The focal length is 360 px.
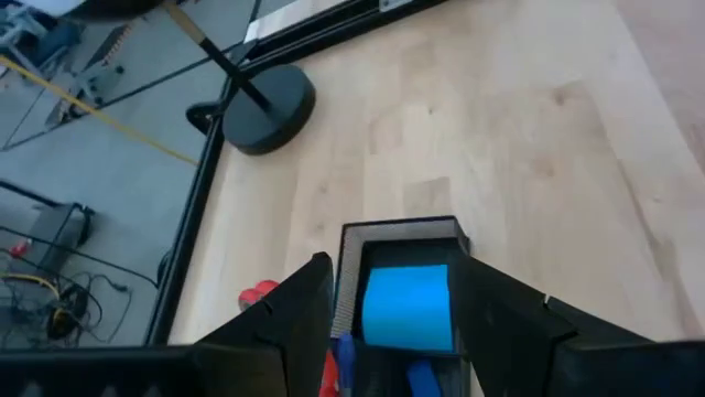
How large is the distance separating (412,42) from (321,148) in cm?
19.6

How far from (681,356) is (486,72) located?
42.4cm

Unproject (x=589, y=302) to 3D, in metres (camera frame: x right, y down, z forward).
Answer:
(0.175, 0.075, 0.264)

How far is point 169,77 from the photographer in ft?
9.80

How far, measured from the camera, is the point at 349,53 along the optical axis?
21.37 inches

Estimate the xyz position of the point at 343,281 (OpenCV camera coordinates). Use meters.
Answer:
(-0.011, 0.070, 0.315)

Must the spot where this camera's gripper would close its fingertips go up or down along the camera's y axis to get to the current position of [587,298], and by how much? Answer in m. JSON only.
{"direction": "down", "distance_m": 0.053}

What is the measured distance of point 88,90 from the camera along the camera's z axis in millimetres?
3499

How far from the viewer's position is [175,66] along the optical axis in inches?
120.12

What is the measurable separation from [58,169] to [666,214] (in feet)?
13.33

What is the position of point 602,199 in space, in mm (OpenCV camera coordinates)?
(204, -3, 293)

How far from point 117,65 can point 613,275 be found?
460.5 cm

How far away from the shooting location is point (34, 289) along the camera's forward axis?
2.26 metres

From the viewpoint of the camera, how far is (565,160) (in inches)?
12.65

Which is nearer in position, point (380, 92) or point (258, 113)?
point (380, 92)

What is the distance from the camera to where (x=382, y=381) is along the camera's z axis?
9.75 inches

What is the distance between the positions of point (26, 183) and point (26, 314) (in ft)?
5.87

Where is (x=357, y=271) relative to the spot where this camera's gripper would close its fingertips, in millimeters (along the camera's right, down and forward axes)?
(-8, 46, 226)

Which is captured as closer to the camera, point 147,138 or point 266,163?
point 266,163

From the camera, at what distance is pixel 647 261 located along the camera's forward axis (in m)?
0.26

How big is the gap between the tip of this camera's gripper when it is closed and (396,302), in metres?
0.22

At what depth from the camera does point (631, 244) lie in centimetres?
26.9

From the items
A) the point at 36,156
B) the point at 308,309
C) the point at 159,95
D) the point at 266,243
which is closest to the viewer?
the point at 308,309

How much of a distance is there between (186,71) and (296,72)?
285.2cm

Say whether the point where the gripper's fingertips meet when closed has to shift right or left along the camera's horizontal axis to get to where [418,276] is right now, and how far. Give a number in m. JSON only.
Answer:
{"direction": "right", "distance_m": 0.046}

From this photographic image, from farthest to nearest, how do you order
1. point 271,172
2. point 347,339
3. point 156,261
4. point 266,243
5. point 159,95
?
1. point 159,95
2. point 156,261
3. point 271,172
4. point 266,243
5. point 347,339

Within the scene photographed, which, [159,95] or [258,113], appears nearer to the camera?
[258,113]
